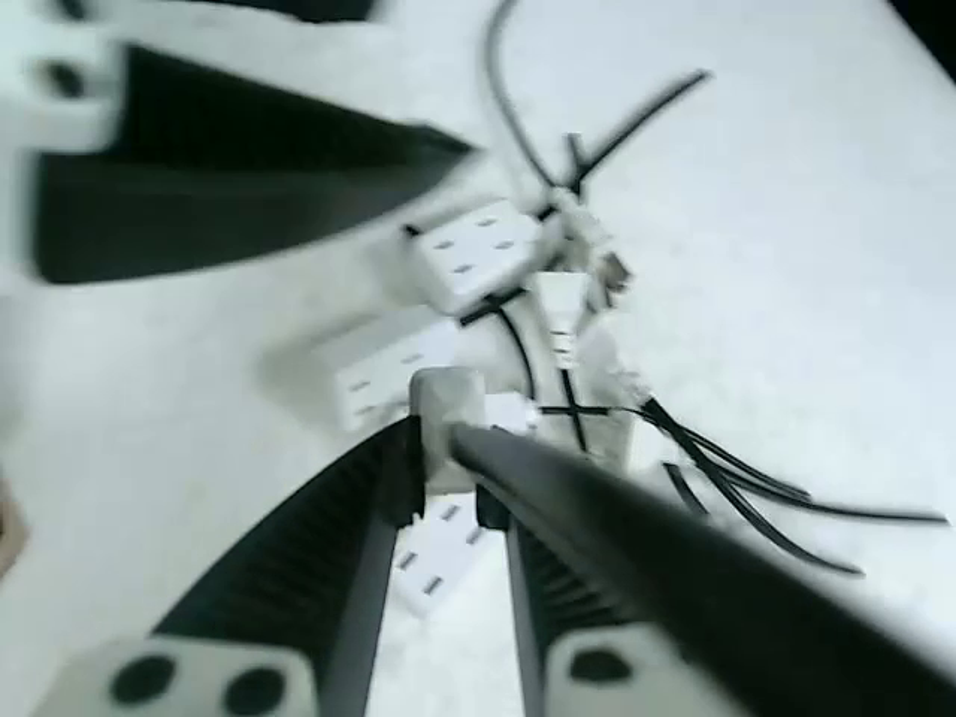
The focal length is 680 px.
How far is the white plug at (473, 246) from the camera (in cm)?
27.2
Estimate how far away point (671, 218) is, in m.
0.322
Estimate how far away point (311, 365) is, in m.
0.259
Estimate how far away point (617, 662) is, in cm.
7.3
